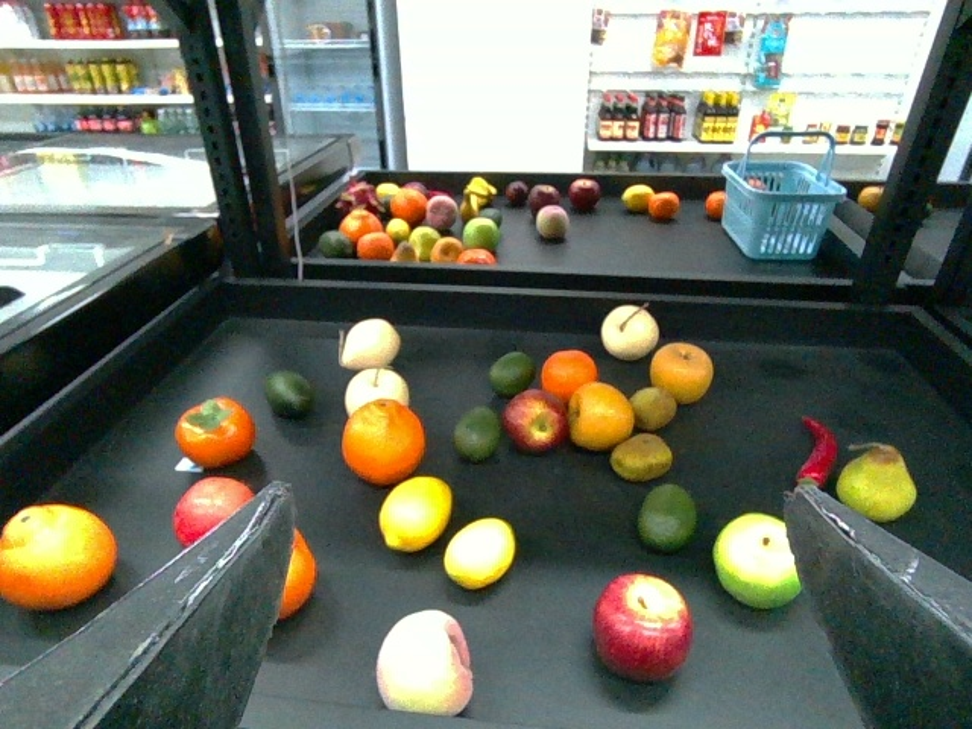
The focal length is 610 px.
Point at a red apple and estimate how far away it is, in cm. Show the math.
Location: (643, 618)
Endpoints: (593, 627), (691, 627)
Span in pixels = 691 - 593 = 98 px
Physical span ≈ 8.1 cm
Depth = focal length · physical span / span in pixels = 610 · 8.1 / 98 = 50.4 cm
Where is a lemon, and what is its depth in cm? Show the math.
Location: (416, 508)
Endpoints: (415, 477), (415, 550)
Span in pixels = 550 - 477 = 73 px
Physical span ≈ 7.5 cm
Depth = focal length · physical span / span in pixels = 610 · 7.5 / 73 = 62.7 cm
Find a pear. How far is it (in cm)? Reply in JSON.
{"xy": [875, 485], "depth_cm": 67.0}
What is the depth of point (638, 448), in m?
0.73
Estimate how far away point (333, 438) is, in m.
0.80
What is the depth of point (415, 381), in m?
0.92
